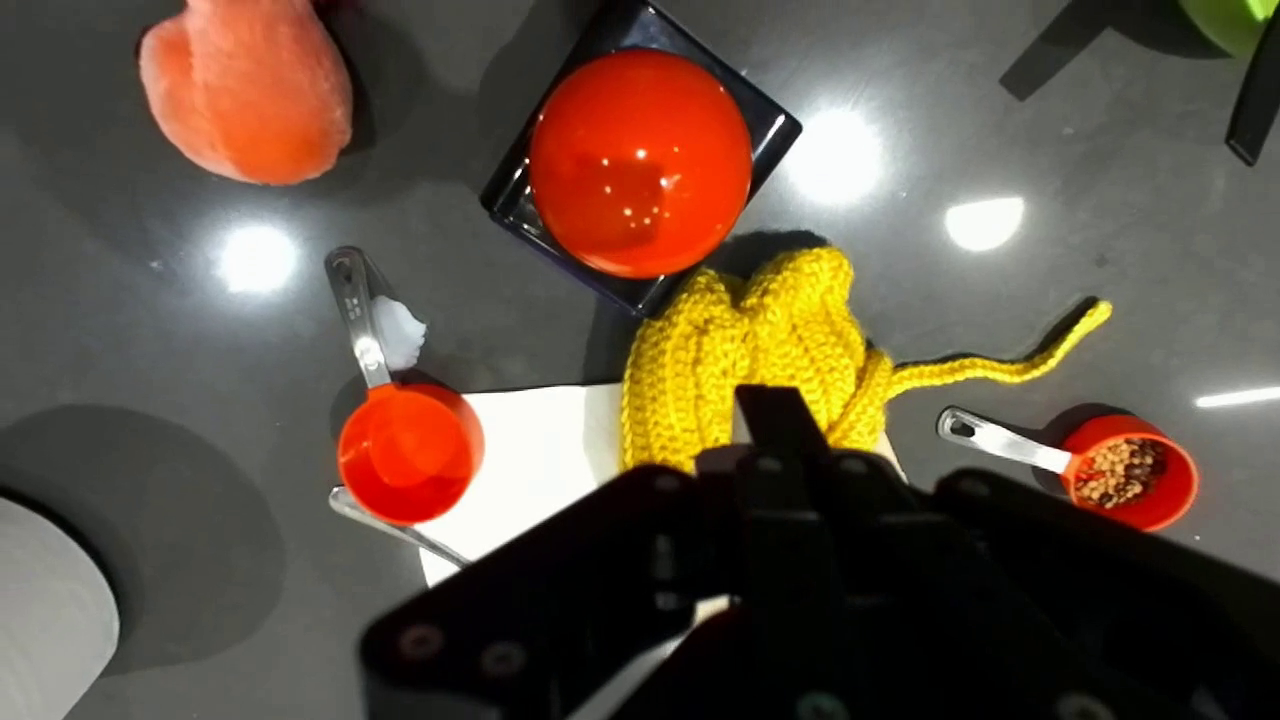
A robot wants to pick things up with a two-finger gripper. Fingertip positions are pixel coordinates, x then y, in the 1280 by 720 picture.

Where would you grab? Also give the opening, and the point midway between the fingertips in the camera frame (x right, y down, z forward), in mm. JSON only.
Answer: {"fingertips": [[1055, 499], [1098, 392]], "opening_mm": 72, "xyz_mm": [257, 52, 434]}

